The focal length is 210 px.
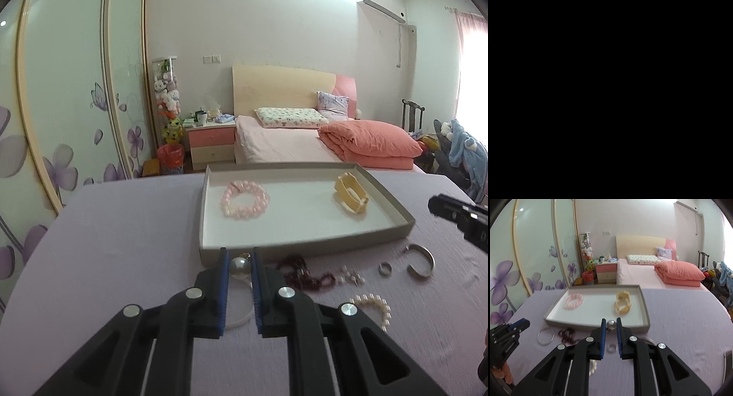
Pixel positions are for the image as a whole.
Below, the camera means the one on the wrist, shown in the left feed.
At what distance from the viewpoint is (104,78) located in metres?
0.937

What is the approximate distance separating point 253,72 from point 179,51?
79.6 cm

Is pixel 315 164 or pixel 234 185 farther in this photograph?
pixel 315 164

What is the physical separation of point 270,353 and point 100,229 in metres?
0.309

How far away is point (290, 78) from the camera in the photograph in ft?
6.124

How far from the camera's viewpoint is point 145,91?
1.690m

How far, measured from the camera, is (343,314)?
0.057 metres

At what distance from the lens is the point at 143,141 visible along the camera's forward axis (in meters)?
1.704

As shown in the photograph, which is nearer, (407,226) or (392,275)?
(392,275)

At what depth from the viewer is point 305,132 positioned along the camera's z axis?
163.8 cm

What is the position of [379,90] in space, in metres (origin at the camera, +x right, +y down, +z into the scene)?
(1.826, -1.469, 2.026)

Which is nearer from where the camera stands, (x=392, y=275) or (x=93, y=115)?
(x=392, y=275)

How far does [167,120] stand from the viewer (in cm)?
183.0

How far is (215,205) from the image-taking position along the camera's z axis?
32.6cm

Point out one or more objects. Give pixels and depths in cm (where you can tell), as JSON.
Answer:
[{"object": "white pearl bracelet", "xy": [375, 306]}, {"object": "open silver bangle", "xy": [422, 262]}, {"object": "white pearl earring", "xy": [239, 268], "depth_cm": 11.8}, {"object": "small silver ring", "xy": [385, 270]}, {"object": "grey tray", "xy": [310, 241], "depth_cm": 21.8}, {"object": "yellow bracelet", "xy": [351, 195]}]

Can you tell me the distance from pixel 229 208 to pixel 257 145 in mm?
1129

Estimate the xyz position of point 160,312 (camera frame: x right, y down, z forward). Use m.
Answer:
(-0.031, 0.043, 0.064)

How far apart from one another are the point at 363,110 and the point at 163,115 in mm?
2412
